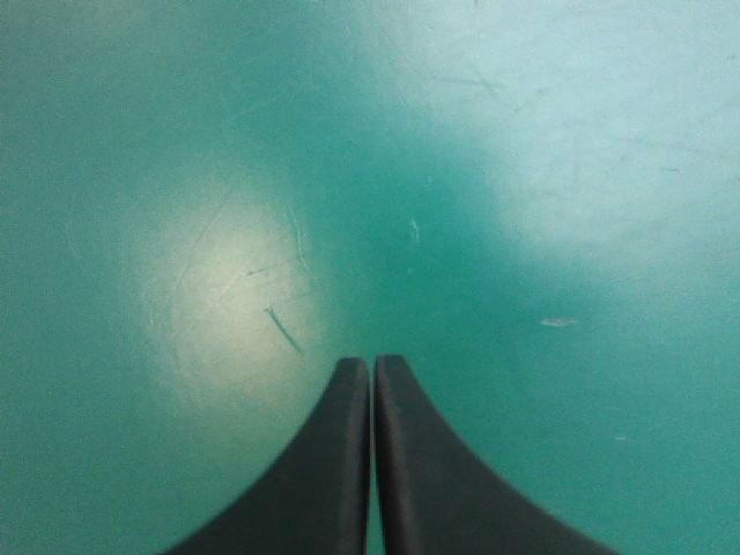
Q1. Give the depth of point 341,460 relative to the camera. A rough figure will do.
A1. Maybe 8 cm.

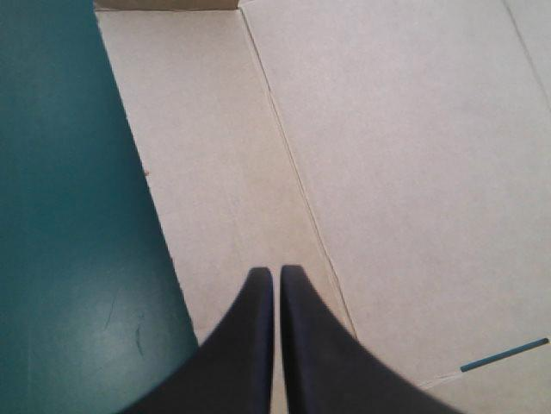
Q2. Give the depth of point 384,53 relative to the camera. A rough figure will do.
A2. Maybe 30 cm.

